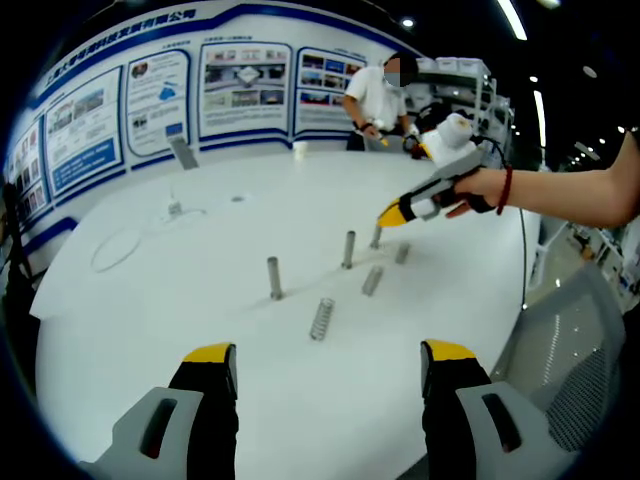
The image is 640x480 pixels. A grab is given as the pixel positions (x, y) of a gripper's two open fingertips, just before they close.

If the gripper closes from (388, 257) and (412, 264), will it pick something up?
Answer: No

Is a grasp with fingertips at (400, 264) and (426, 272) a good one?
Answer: No

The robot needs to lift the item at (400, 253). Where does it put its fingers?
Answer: [[389, 248], [415, 259]]

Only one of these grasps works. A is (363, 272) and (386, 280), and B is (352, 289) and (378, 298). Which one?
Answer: A

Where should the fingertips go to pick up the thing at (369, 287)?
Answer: [[361, 275], [385, 282]]

